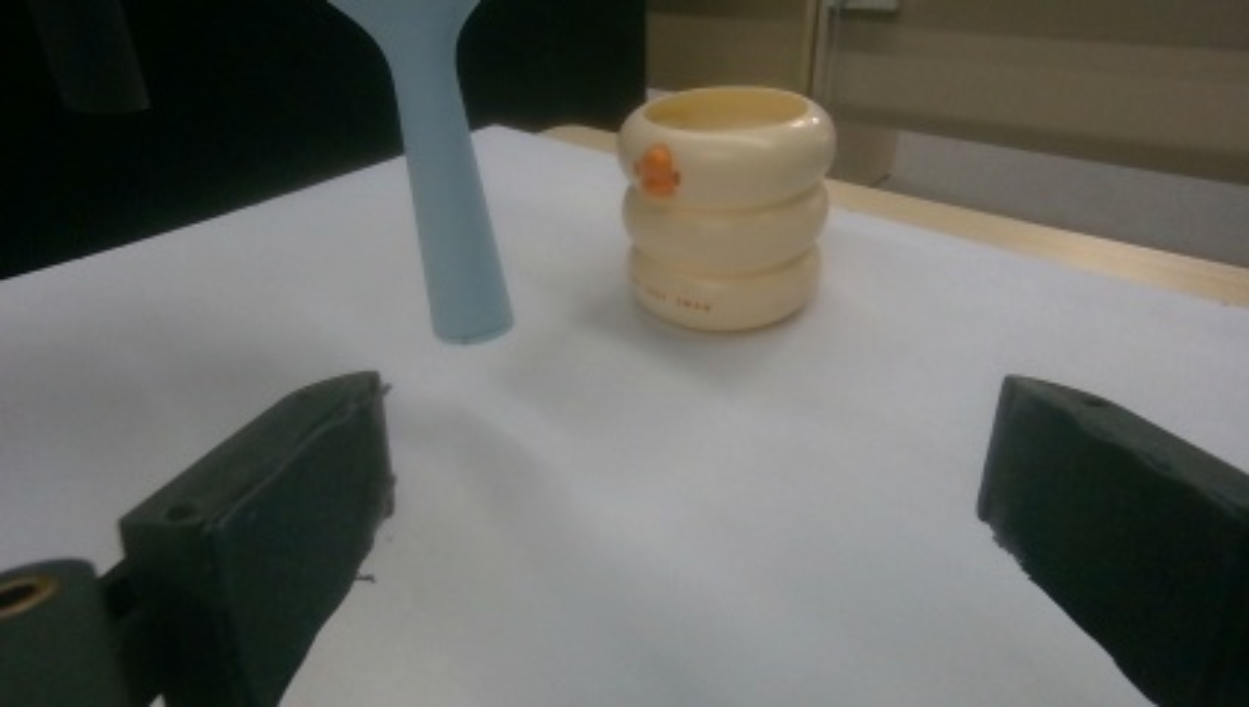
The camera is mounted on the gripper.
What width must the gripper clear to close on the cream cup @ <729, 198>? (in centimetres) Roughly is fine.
10 cm
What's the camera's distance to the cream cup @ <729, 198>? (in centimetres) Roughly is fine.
28 cm
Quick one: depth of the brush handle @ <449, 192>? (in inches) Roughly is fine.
9 in
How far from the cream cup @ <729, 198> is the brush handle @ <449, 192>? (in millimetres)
123 mm
